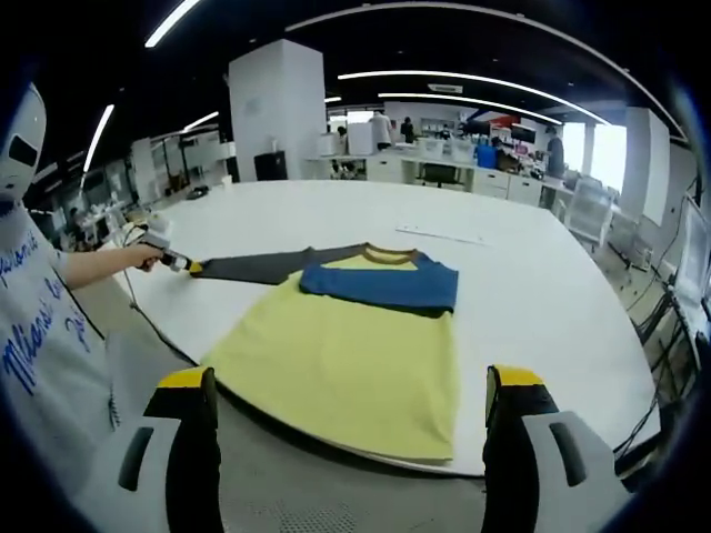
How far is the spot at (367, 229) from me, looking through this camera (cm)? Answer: Along the camera's viewing axis, the spot at (367, 229) is 69.0 centimeters out.
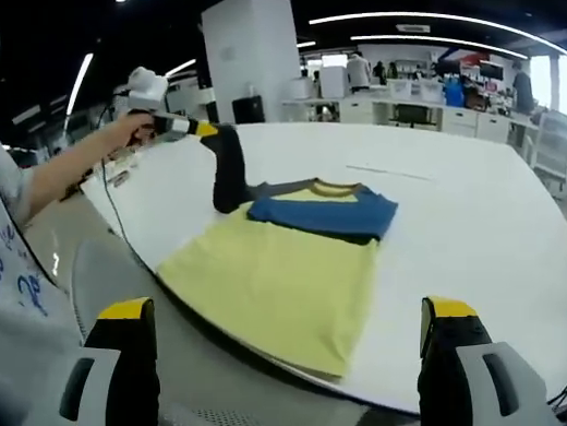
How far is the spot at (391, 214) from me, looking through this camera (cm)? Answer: Along the camera's viewing axis, the spot at (391, 214) is 43.9 centimeters out.
